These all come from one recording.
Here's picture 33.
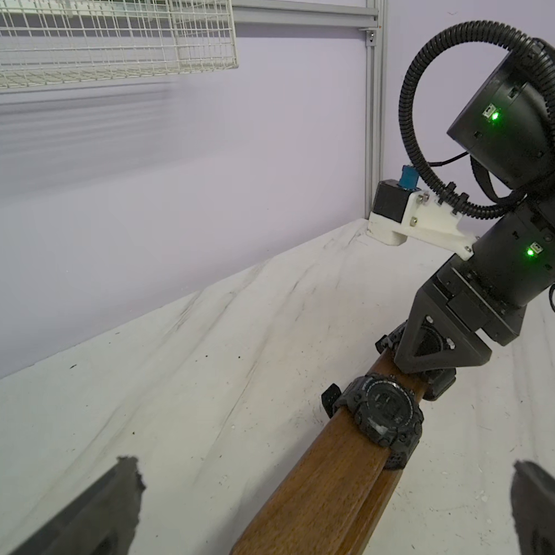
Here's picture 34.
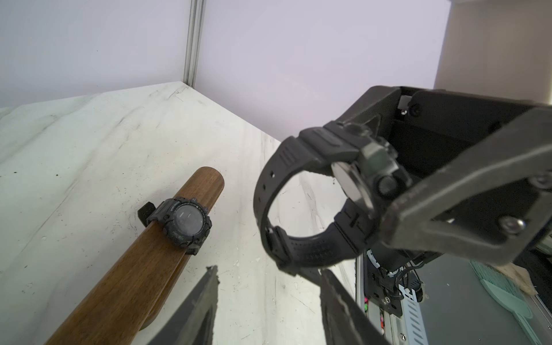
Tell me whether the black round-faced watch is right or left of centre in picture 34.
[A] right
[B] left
[B]
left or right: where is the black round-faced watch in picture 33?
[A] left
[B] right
[B]
